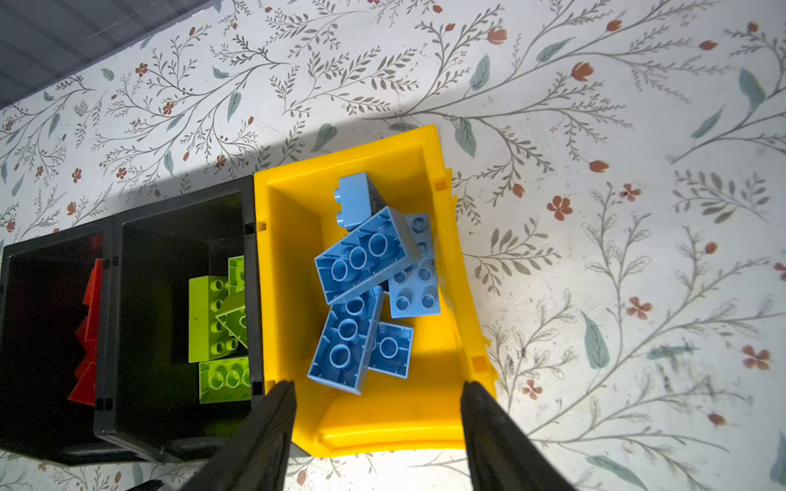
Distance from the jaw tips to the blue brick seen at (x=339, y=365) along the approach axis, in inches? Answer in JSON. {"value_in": 2.3}
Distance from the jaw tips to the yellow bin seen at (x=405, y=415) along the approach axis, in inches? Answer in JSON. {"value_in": 2.0}
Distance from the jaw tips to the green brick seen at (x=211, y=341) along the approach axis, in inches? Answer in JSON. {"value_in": 4.0}
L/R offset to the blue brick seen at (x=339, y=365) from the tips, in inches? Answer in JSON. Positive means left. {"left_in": 1.0}
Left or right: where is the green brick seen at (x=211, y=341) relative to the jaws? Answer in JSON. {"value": "left"}
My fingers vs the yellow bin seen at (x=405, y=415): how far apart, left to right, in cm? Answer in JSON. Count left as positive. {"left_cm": -1.5}
